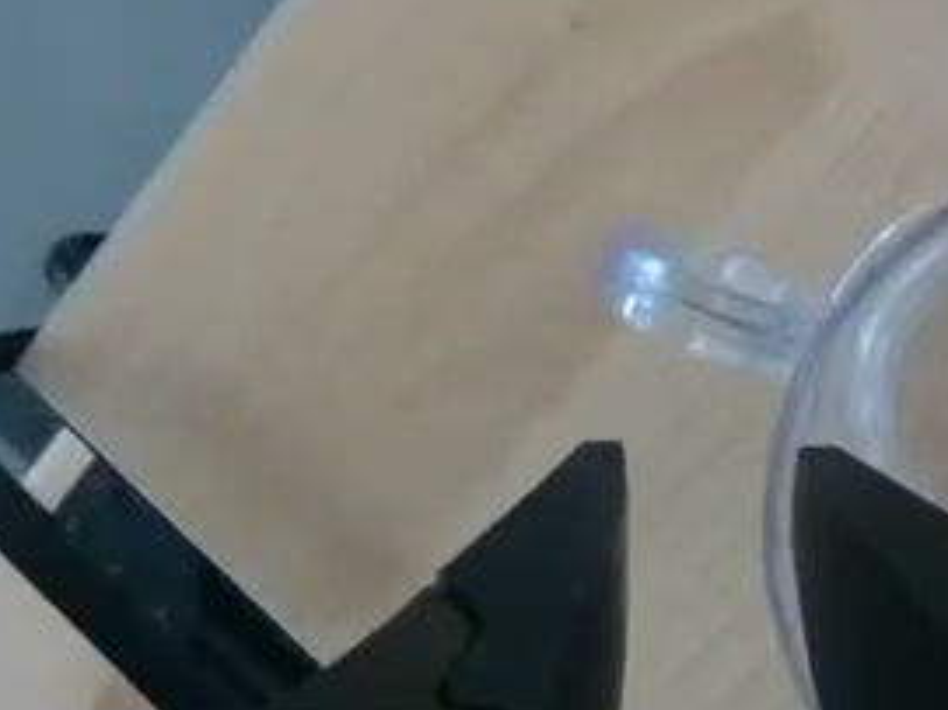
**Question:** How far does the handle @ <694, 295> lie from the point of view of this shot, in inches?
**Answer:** 9.0 inches

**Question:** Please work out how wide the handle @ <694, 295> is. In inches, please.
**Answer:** 0.8 inches

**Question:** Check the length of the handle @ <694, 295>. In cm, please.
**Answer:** 4.4 centimeters

